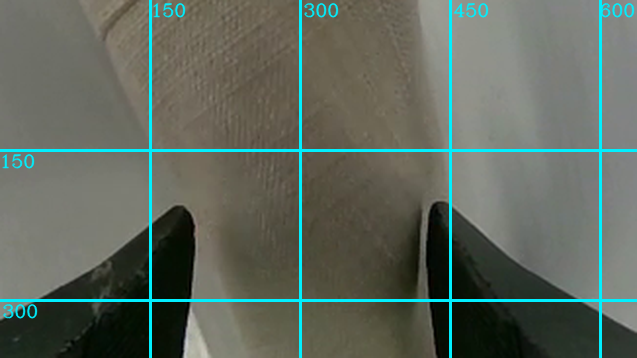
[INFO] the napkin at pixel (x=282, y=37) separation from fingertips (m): 0.037
